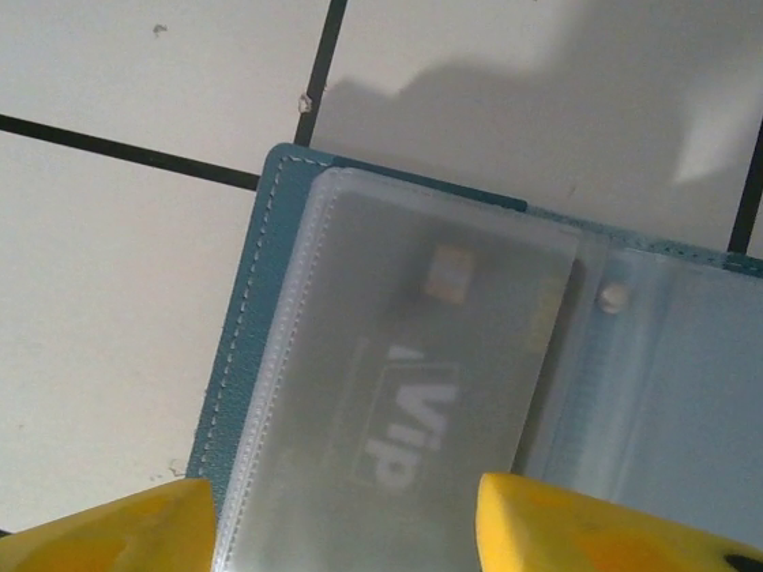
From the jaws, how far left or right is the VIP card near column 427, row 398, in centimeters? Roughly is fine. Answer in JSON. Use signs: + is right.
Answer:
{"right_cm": 2}
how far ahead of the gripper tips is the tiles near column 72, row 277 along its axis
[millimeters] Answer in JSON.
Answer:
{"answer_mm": 53}
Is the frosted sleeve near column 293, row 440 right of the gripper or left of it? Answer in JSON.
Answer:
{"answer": "left"}
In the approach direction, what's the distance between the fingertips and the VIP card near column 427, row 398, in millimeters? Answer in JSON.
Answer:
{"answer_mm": 25}
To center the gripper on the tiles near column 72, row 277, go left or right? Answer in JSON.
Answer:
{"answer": "left"}
